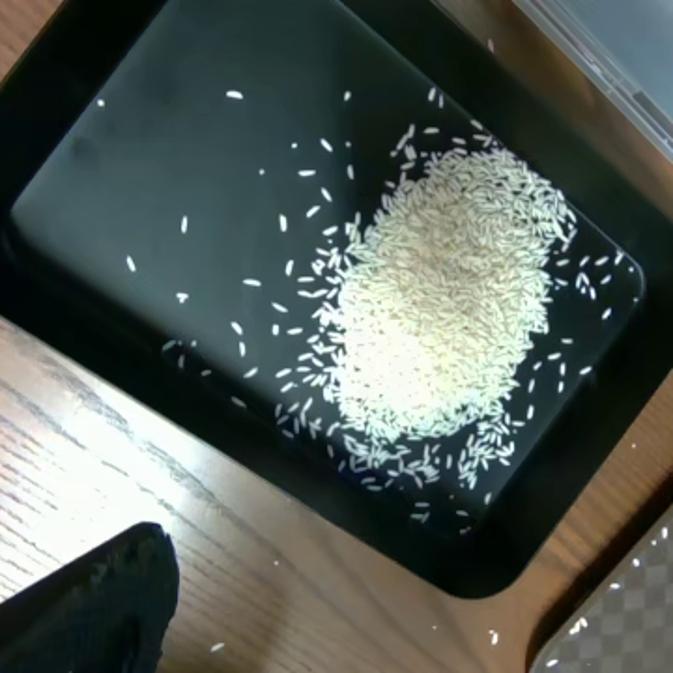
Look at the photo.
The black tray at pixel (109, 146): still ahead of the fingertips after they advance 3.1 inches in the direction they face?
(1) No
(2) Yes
(2)
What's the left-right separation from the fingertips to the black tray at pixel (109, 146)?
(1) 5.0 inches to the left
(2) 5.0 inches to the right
(1)
